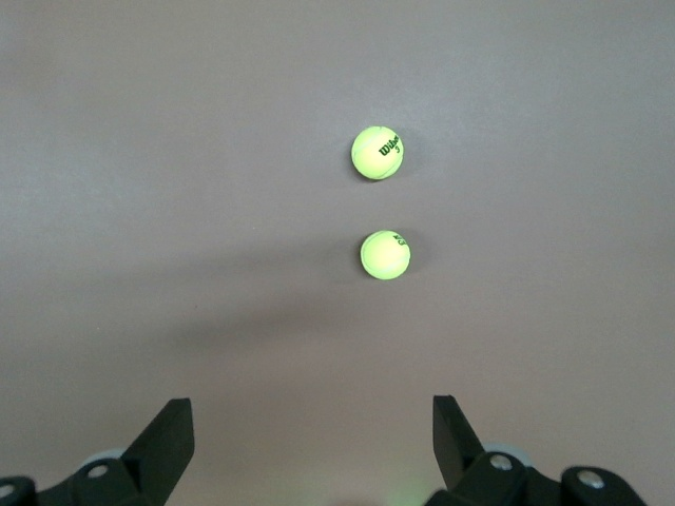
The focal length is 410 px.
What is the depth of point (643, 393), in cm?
63.0
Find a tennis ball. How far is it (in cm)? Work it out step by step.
Position in the image: (378, 147)
Opposite edges: (351, 153), (403, 153)
Span in the image = 403 - 351 = 52 px
Physical span ≈ 6.7 cm
Distance = focal length × physical span / span in the image = 410 × 6.7 / 52 = 52.8 cm
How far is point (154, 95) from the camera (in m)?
0.56
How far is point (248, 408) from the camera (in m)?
0.65
